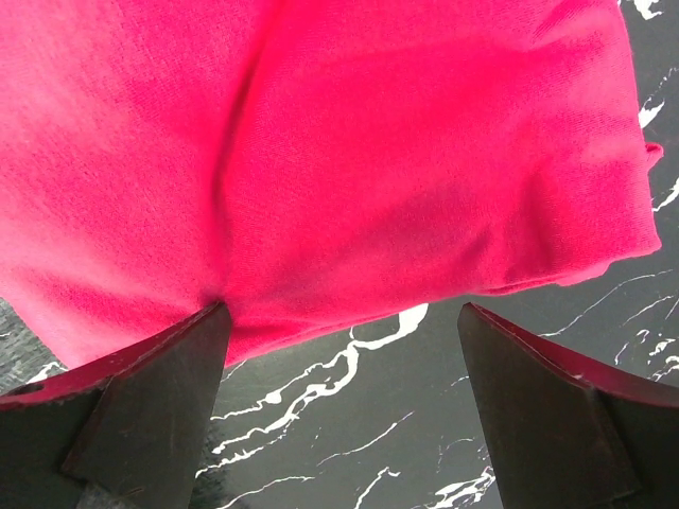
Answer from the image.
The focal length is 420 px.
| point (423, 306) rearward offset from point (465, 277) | 2.6 centimetres. |
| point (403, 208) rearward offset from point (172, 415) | 3.4 centimetres. |
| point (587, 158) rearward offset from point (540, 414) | 4.4 centimetres. |
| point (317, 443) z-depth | 19.6 centimetres. |
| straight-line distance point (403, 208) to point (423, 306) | 5.4 centimetres. |
